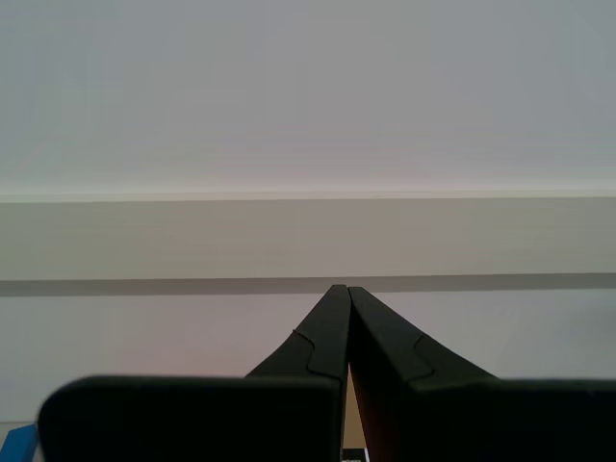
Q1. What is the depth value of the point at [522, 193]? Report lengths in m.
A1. 0.371 metres

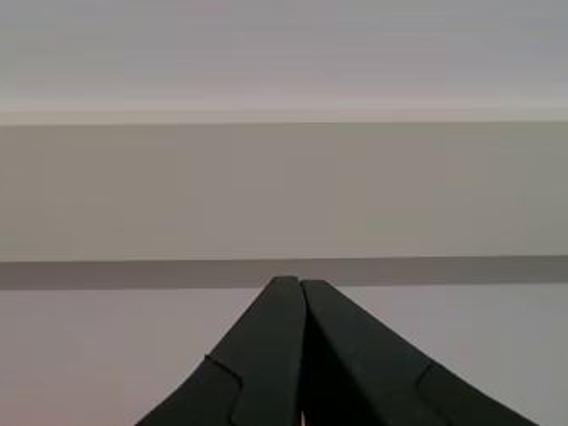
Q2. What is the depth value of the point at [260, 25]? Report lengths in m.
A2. 0.209 metres

